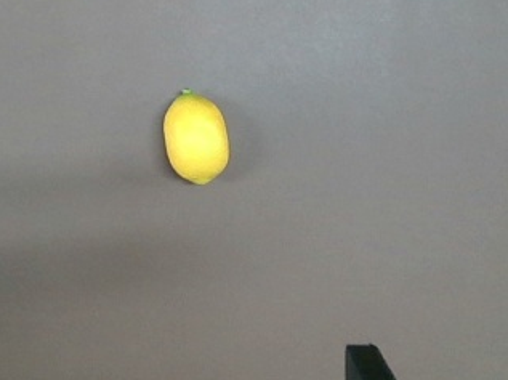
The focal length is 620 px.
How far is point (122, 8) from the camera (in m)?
0.625
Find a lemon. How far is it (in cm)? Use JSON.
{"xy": [193, 122], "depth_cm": 57.9}
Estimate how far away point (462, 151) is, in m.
0.633
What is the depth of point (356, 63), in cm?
62.7
